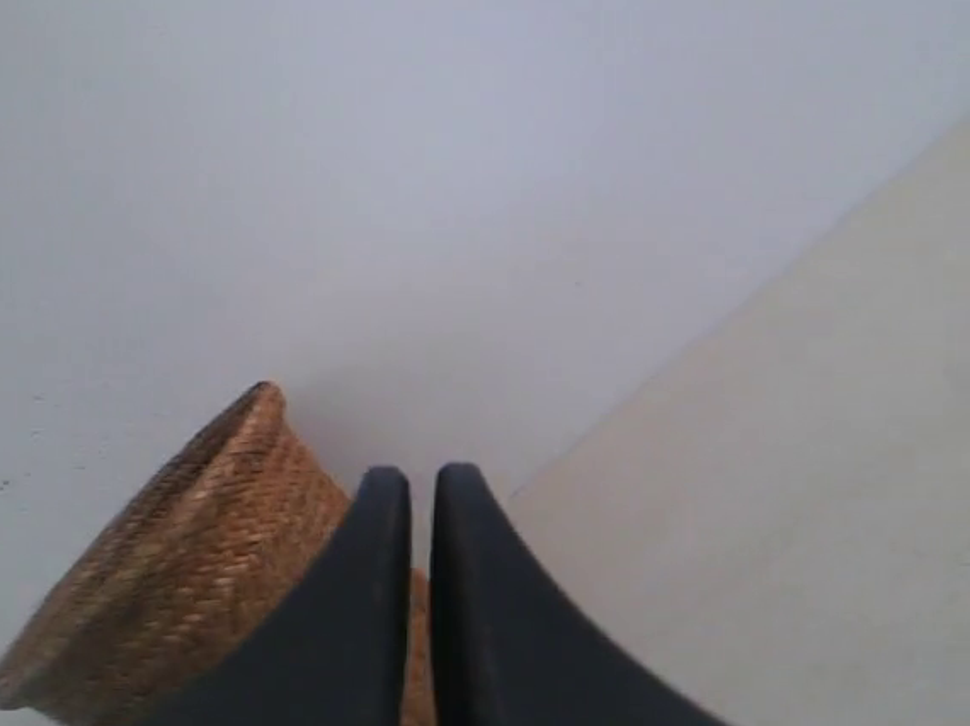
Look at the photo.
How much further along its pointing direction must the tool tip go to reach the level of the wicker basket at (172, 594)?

10 inches

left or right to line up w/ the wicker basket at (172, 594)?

left

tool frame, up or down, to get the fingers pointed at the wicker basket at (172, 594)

down

